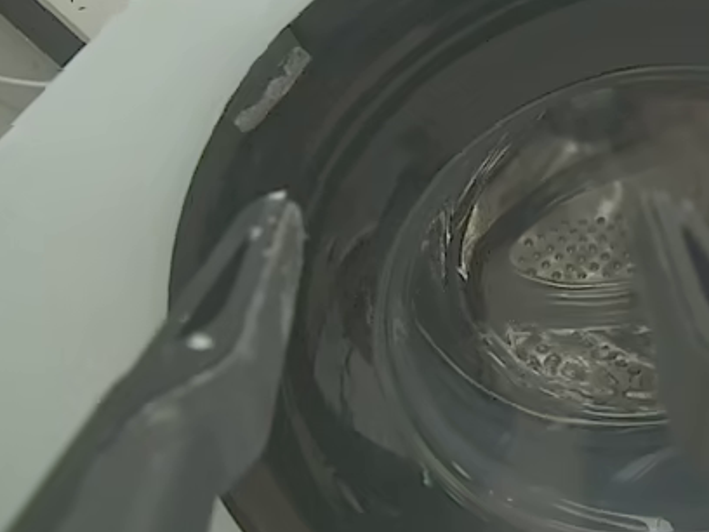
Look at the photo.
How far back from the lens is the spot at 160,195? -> ~473 mm
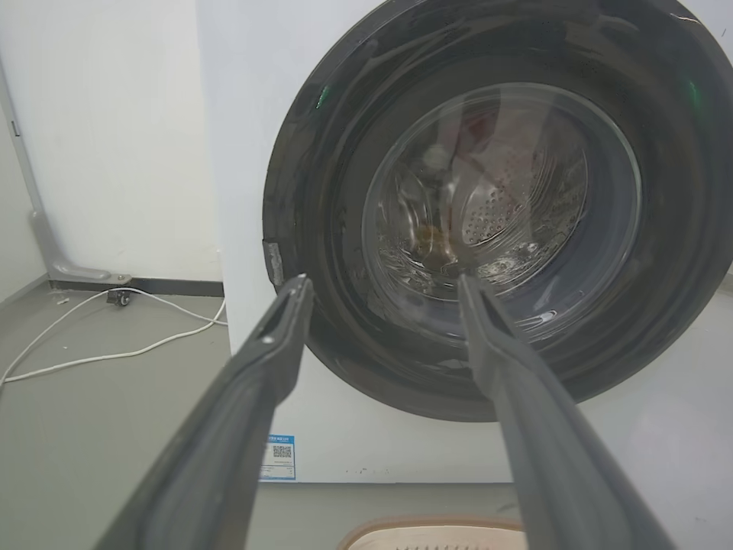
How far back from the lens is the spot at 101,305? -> ~1146 mm
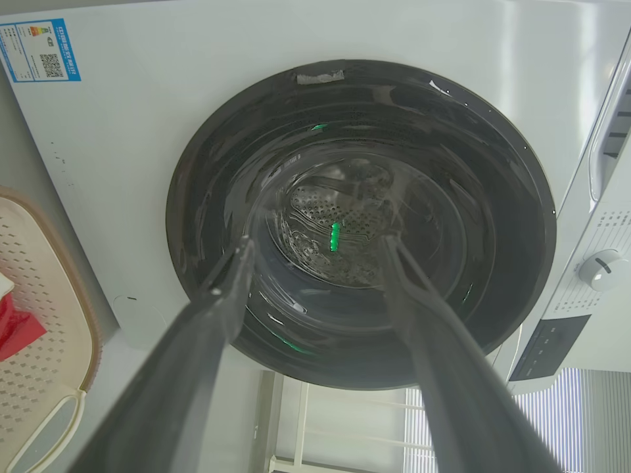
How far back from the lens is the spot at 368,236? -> ~493 mm
